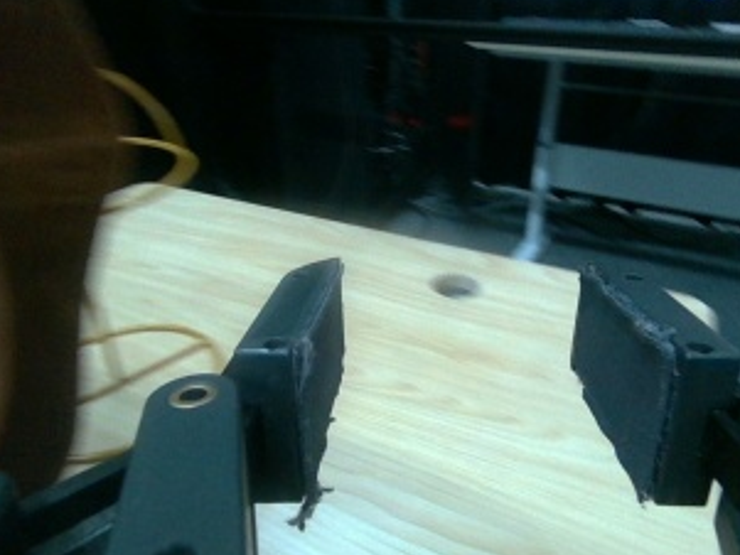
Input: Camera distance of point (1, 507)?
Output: Estimated at 55 millimetres.
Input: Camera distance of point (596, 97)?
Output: Estimated at 1750 millimetres.
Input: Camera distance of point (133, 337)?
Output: Estimated at 508 millimetres.
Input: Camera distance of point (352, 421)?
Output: Estimated at 406 millimetres.
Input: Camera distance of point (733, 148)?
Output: Estimated at 1673 millimetres.
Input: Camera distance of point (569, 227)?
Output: Estimated at 2044 millimetres.
